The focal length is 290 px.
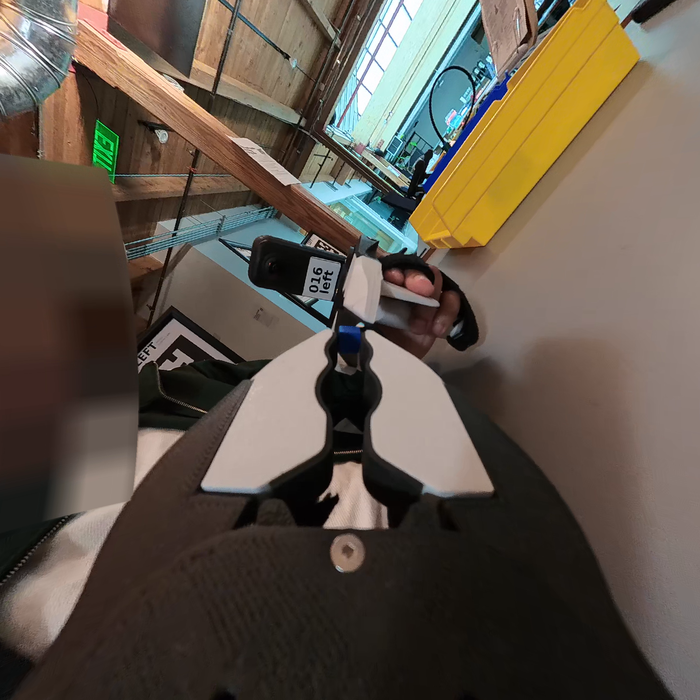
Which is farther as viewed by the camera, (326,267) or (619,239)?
(326,267)

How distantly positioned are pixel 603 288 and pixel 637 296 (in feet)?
0.087

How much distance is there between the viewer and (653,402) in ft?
0.414

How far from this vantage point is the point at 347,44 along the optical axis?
4707 millimetres

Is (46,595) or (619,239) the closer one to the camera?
(619,239)

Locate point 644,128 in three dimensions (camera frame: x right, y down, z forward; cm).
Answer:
(25.9, -19.5, 25.8)

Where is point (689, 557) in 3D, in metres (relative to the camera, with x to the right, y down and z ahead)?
(0.106, 0.065, 0.092)

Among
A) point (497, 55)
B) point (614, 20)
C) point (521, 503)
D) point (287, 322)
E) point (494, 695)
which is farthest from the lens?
point (287, 322)

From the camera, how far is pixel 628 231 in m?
0.200

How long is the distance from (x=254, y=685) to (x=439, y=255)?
0.685 m

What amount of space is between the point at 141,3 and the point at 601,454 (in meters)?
2.883

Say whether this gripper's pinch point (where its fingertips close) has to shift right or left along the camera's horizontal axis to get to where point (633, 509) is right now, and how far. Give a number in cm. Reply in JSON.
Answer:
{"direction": "right", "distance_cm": 10.7}

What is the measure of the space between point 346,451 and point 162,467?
1.054ft

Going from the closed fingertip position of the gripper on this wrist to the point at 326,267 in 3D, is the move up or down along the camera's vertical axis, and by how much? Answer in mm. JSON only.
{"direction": "up", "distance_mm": 70}

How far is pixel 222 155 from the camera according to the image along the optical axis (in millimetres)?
1803

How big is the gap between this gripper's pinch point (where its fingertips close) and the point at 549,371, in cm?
13.3

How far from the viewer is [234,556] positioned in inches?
1.95

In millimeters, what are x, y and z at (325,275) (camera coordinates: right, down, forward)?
(-23, -70, 277)

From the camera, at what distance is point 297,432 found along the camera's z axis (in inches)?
3.07

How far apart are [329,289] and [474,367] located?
0.152m

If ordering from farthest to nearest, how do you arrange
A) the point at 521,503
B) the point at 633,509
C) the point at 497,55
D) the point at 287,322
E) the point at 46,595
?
the point at 287,322
the point at 497,55
the point at 46,595
the point at 633,509
the point at 521,503

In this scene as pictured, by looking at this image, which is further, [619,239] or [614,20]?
[614,20]

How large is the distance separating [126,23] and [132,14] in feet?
0.213

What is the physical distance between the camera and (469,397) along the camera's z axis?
24.1cm

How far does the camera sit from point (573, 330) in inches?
7.43

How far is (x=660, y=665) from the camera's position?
8.4cm

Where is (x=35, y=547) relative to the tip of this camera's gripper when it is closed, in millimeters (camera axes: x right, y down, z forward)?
(-250, 164, 89)
